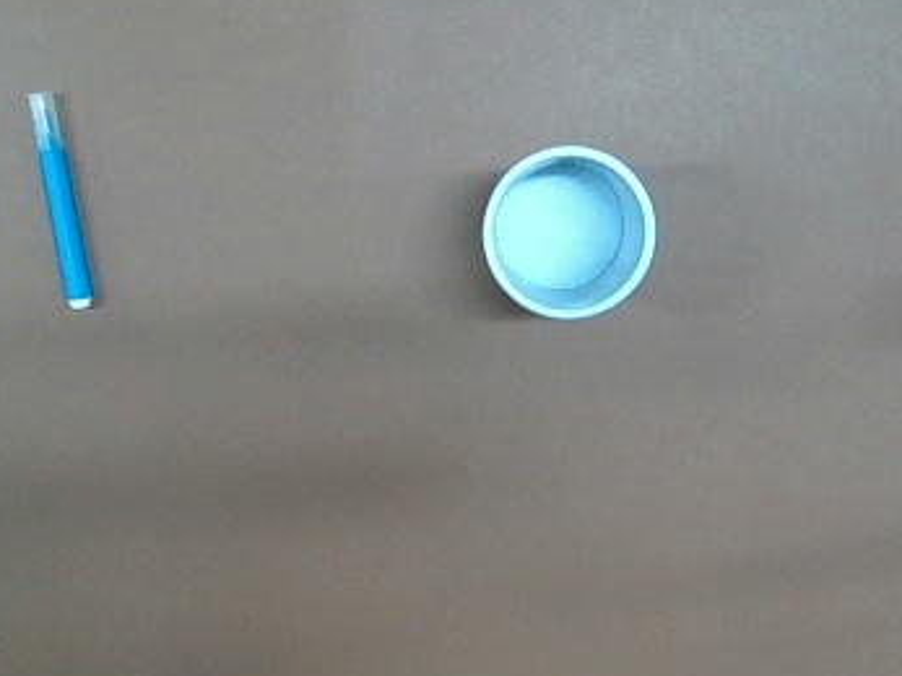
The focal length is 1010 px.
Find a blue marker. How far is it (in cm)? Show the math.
Position in the image: (42, 107)
Edges: (41, 95), (81, 307)
Size in the image = sqrt((81 - 41)^2 + (307 - 95)^2) = 216 px
True size ≈ 13.1 cm
Depth = focal length * true size / size in the image = 1010 * 13.1 / 216 = 61.3 cm
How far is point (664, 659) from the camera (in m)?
0.684
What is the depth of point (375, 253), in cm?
62.9
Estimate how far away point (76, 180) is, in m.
0.625
